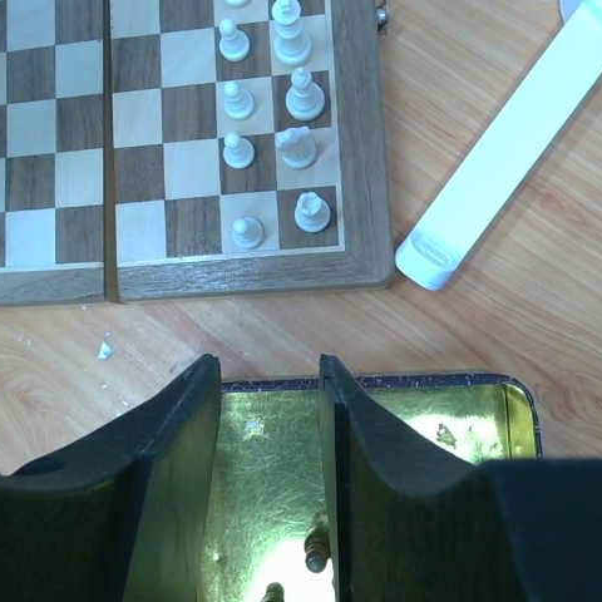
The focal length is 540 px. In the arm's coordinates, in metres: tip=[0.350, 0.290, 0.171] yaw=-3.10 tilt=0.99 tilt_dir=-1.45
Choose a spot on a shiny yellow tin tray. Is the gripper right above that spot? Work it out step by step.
Shiny yellow tin tray: pixel (469, 410)
Going straight down, the gripper lands at: (311, 365)
Error right in the image: about 0.082 m
Error up in the image: about -0.023 m
Image right, in the arm's axes = (cos(yaw), sin(yaw)) = (cos(-3.10), sin(-3.10)) = (-0.999, -0.042)
Image up, in the arm's axes = (-sin(yaw), cos(yaw)) = (0.042, -0.999)
Move = error right * image right + error up * image up = 0.082 * (-0.999, -0.042) + (-0.023) * (0.042, -0.999) = (-0.083, 0.020) m
Target = tip + move = (0.350, 0.290) + (-0.083, 0.020) = (0.267, 0.310) m
Distance to move = sqrt((-0.083)^2 + 0.020^2) = 0.085 m
Lined up (within 0.02 m)? 0.085 >= 0.02, so no
